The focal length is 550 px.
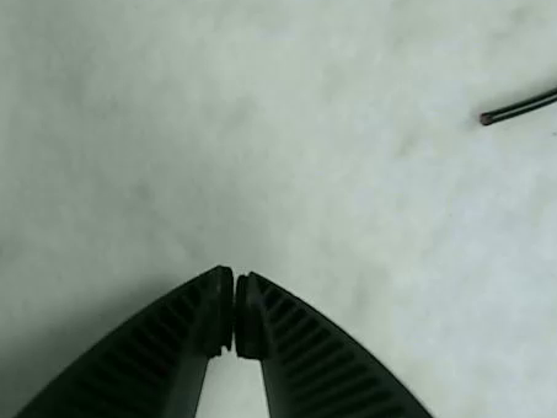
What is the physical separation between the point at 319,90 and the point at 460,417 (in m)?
0.09

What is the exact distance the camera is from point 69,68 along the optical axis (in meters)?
0.14

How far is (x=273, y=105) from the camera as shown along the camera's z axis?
5.41 inches

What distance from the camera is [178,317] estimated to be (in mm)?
109

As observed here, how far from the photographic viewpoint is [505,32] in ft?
0.47

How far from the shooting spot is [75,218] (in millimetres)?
132

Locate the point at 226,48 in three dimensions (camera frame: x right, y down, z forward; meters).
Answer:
(-0.013, -0.040, 0.138)

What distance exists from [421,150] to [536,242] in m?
0.04

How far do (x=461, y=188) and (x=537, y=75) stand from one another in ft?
0.12

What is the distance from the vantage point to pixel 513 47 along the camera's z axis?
14.3cm

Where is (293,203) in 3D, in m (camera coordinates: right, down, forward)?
(0.004, -0.001, 0.136)

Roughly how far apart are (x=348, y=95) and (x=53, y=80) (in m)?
0.07

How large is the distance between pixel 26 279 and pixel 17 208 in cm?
1.7

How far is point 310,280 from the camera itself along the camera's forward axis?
0.14 metres

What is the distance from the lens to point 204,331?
0.11 meters

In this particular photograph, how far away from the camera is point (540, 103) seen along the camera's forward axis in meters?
0.14

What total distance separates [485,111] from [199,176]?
2.88 inches

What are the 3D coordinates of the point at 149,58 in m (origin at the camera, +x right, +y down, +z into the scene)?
(-0.032, -0.037, 0.136)
